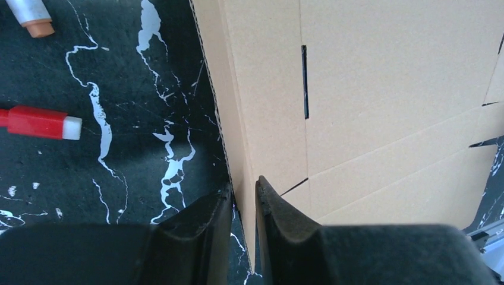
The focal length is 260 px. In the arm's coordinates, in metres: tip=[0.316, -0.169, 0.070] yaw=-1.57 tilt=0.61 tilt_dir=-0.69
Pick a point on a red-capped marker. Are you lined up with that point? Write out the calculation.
Red-capped marker: at (28, 121)
Spot straight below the gripper: (215, 142)
Gap right in the image ≈ -0.103 m
Gap up in the image ≈ 0.033 m
Image right, in the arm's axes = (cos(yaw), sin(yaw)) = (cos(-1.57), sin(-1.57)) = (0.001, -1.000)
Image up, in the arm's axes = (-sin(yaw), cos(yaw)) = (1.000, 0.001)
Move = gap right * image right + gap up * image up = -0.103 * (0.001, -1.000) + 0.033 * (1.000, 0.001) = (0.033, 0.103) m
Target = tip + move = (0.316, -0.169) + (0.033, 0.103) = (0.349, -0.066) m
Length of the move = sqrt(0.033^2 + 0.103^2) = 0.108 m
Lined up (within 0.02 m)? 0.108 >= 0.02, so no
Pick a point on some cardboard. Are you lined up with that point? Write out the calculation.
Cardboard: at (401, 54)
Spot straight below the gripper: (215, 142)
Gap right in the image ≈ 0.173 m
Gap up in the image ≈ 0.058 m
Image right, in the arm's axes = (cos(yaw), sin(yaw)) = (cos(-1.57), sin(-1.57)) = (0.001, -1.000)
Image up, in the arm's axes = (-sin(yaw), cos(yaw)) = (1.000, 0.001)
Move = gap right * image right + gap up * image up = 0.173 * (0.001, -1.000) + 0.058 * (1.000, 0.001) = (0.058, -0.173) m
Target = tip + move = (0.316, -0.169) + (0.058, -0.173) = (0.374, -0.342) m
Length of the move = sqrt(0.058^2 + (-0.173)^2) = 0.182 m
Lined up (within 0.02 m)? 0.182 >= 0.02, so no
